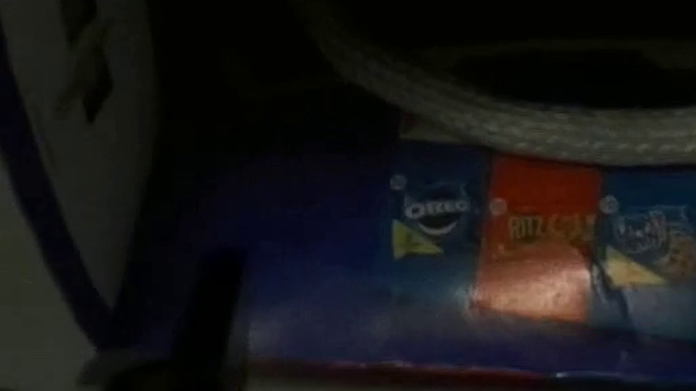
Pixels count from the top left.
What distance separates the blue box at column 298, row 253 from the point at column 392, row 326? In m, please. Just the number.
Answer:
0.032
What's the range from the camera to the blue box at column 298, row 253? In m, please. Just the number.
Answer:
0.263
i need the depth for the point at column 48, row 104
In m, please. Just the number.
Answer:
0.212
